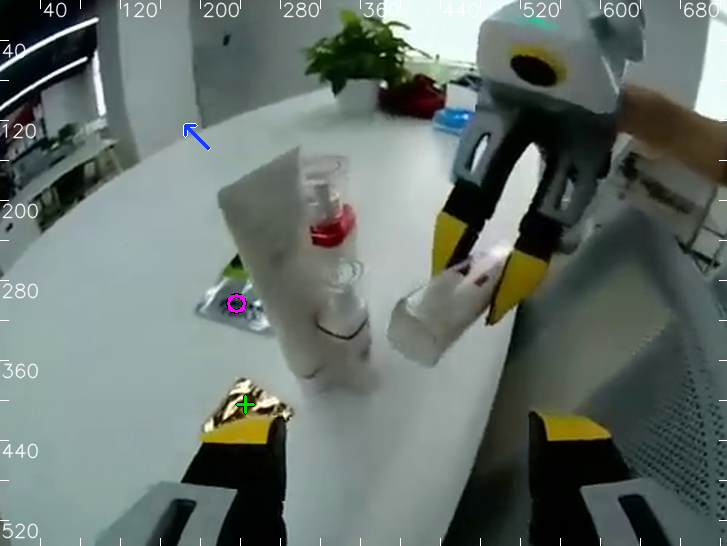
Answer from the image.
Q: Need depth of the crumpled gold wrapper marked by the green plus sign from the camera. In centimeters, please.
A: 24.4 centimeters.
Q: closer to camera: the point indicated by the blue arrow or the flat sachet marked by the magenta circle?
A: The flat sachet marked by the magenta circle.
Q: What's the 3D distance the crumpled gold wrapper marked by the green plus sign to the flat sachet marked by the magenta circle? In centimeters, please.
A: 12.3 centimeters.
